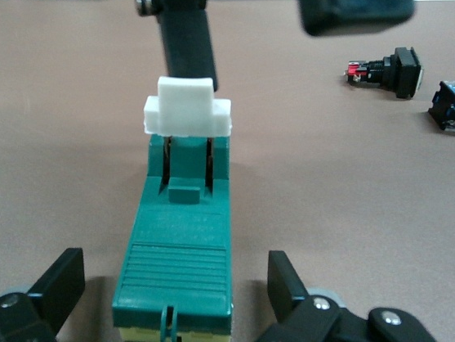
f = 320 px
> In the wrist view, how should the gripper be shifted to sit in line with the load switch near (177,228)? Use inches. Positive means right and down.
0.1, -1.2
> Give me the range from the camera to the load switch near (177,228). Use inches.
5.4
